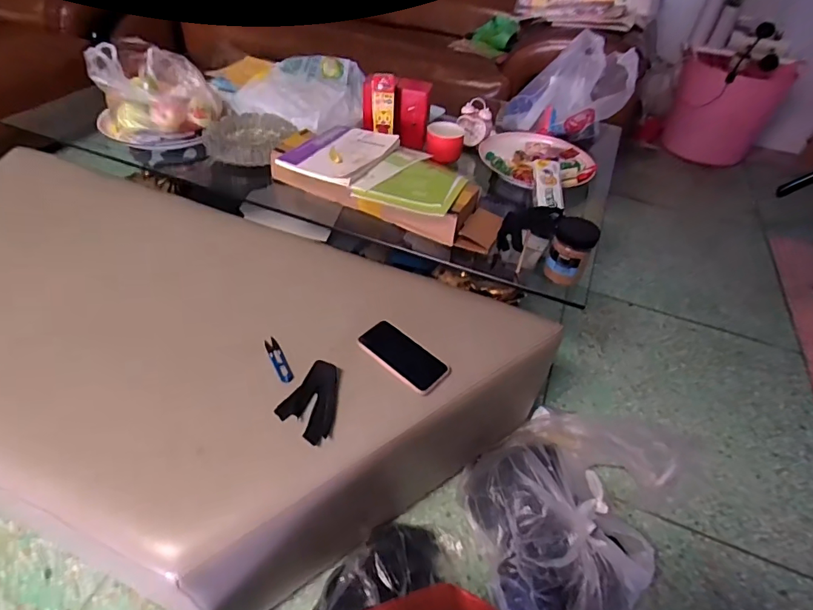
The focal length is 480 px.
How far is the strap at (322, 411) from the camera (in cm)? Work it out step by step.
Edge pixels: (330, 363), (281, 420)
Real size across the view ≈ 11.6 cm
Size in the image = √((330 - 281)² + (420 - 363)²) = 75 px
Distance = focal length · real size / size in the image = 480 · 11.6 / 75 = 74.2 cm
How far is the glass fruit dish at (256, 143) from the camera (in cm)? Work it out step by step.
Edge pixels: (203, 132), (297, 132)
Real size across the view ≈ 23.5 cm
Size in the image = 297 - 203 = 94 px
Distance = focal length · real size / size in the image = 480 · 23.5 / 94 = 120.0 cm
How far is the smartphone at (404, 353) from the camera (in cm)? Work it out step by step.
Edge pixels: (368, 329), (438, 384)
Real size across the view ≈ 15.3 cm
Size in the image = √((438 - 368)² + (384 - 329)²) = 89 px
Distance = focal length · real size / size in the image = 480 · 15.3 / 89 = 82.5 cm
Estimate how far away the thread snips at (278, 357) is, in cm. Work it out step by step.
Edge pixels: (270, 337), (291, 381)
Real size across the view ≈ 8.2 cm
Size in the image = √((291 - 270)² + (381 - 337)²) = 49 px
Distance = focal length · real size / size in the image = 480 · 8.2 / 49 = 80.3 cm
